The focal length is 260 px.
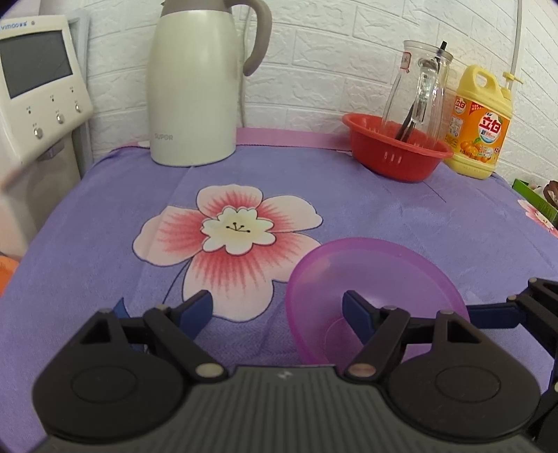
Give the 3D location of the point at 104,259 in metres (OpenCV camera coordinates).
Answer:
(-0.138, 0.026, 0.171)

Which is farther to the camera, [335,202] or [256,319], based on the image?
[335,202]

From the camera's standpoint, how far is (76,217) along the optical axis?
0.208 m

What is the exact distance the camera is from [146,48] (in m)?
0.312

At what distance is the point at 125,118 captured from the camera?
14.79 inches

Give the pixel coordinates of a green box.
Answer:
(534,200)

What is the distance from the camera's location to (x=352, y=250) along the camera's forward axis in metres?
0.149

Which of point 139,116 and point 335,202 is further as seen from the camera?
point 139,116

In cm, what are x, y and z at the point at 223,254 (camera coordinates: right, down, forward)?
(-4.2, 2.1, 19.3)

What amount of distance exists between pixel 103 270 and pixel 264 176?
0.204 metres

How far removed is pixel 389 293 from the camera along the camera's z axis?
0.149 meters

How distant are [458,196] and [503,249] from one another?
12.7 centimetres

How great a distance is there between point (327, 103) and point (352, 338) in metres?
0.410

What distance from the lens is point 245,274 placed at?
0.179 metres

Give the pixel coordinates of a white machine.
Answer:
[38,87]

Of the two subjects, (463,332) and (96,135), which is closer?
(463,332)

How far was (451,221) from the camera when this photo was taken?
0.269m

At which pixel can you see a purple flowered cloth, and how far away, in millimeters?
[104,223], 206 millimeters

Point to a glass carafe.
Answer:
[418, 83]

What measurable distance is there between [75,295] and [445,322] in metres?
0.216

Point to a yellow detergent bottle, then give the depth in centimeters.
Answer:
(478,121), 35.9 centimeters

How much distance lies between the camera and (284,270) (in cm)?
18.5

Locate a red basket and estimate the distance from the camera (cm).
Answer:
(394, 156), 31.5 cm
